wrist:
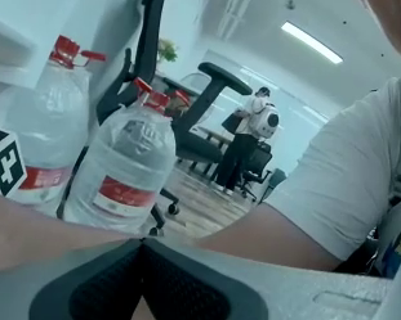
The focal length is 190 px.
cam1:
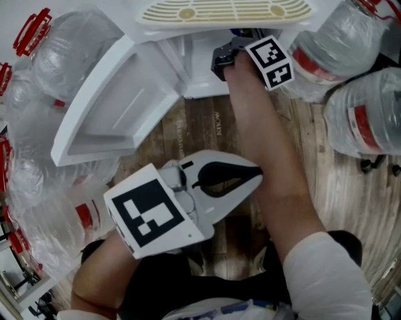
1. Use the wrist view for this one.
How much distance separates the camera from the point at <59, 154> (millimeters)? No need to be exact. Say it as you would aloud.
Three hundred thirty-four millimetres.
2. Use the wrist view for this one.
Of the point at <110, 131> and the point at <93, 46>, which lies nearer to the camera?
The point at <110, 131>.
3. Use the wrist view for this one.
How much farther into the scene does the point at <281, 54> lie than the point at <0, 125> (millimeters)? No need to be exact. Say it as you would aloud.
Two thousand four hundred fifty-eight millimetres.
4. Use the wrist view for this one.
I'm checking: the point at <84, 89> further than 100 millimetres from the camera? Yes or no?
Yes.
